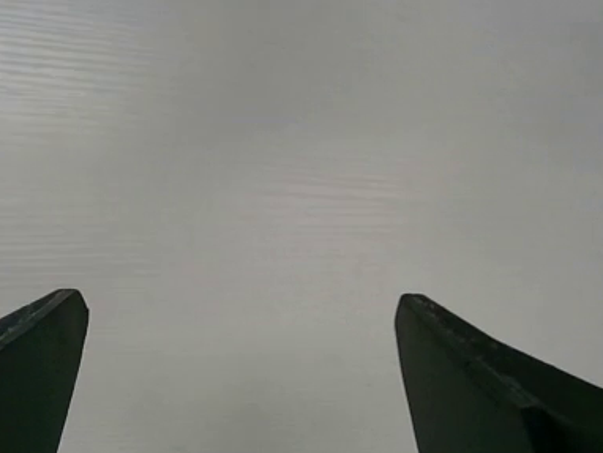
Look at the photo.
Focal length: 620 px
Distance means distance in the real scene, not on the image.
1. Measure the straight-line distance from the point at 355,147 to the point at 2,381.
28.0 cm.
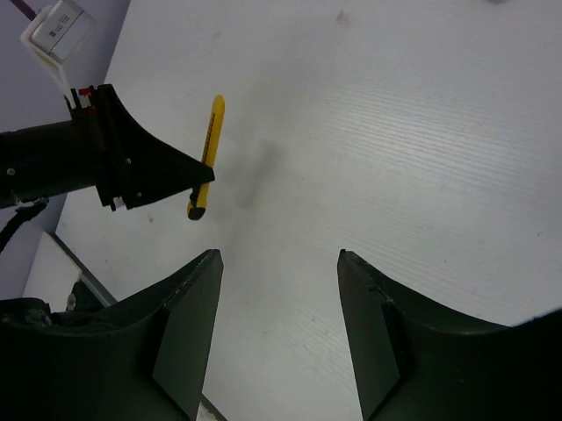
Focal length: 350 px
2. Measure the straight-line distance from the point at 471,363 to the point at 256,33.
45.0 cm.
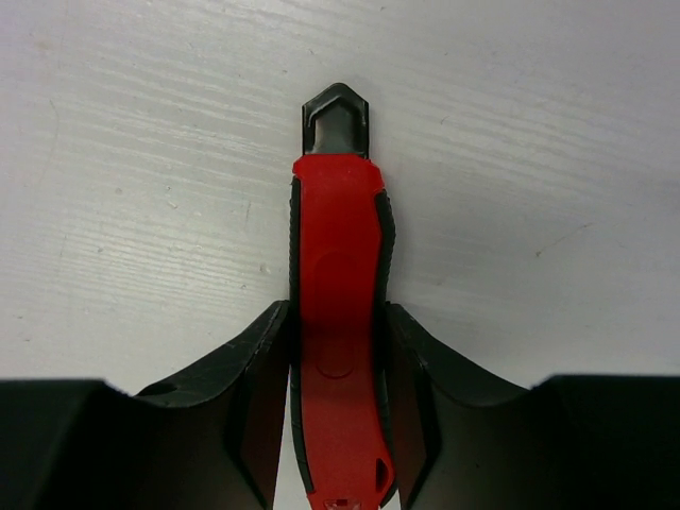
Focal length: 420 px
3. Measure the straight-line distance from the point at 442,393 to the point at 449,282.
8.7 cm.
